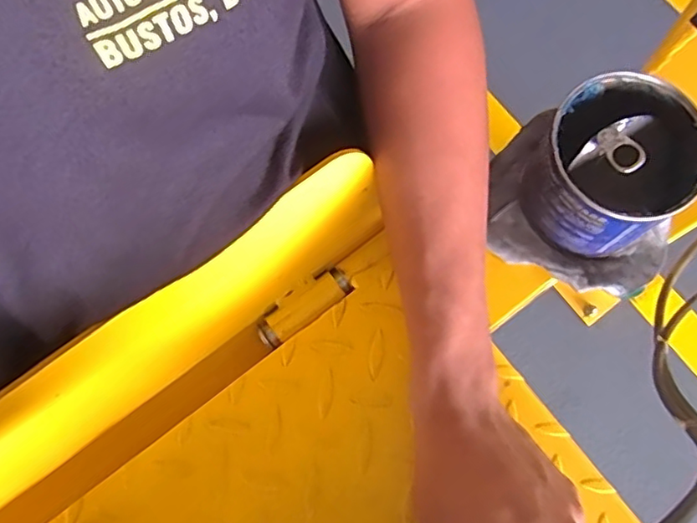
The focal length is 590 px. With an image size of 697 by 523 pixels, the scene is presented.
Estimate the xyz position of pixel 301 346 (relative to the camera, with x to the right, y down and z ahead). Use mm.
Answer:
(-30, 57, 395)

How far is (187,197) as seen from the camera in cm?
28.5

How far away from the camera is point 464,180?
0.334 metres

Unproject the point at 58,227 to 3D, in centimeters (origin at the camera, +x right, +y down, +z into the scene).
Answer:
(-11.9, -1.4, 25.1)

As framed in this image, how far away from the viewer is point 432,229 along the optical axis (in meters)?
0.336

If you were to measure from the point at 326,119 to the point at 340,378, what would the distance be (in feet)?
0.547

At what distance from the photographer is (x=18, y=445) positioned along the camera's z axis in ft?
1.169

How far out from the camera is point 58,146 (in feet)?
0.719

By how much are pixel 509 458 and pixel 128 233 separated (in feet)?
0.738

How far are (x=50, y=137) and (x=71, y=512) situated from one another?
272 millimetres

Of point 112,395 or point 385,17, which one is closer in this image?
point 385,17

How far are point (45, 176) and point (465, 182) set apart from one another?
21.1 centimetres

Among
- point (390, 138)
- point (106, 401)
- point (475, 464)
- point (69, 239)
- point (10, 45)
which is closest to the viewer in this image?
point (10, 45)

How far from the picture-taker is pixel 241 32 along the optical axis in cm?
22.8

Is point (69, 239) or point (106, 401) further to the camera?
point (106, 401)

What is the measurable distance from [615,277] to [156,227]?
0.320 metres

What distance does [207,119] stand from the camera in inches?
10.09

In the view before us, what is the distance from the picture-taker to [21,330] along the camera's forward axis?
11.66 inches

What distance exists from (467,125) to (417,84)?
0.037m

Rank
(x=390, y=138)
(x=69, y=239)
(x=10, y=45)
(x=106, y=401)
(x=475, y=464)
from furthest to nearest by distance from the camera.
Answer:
(x=106, y=401) > (x=390, y=138) > (x=475, y=464) > (x=69, y=239) > (x=10, y=45)

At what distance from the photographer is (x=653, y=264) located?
436 millimetres

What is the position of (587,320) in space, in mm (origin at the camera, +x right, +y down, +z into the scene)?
(563, 139, 1349)

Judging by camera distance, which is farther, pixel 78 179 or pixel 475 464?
pixel 475 464
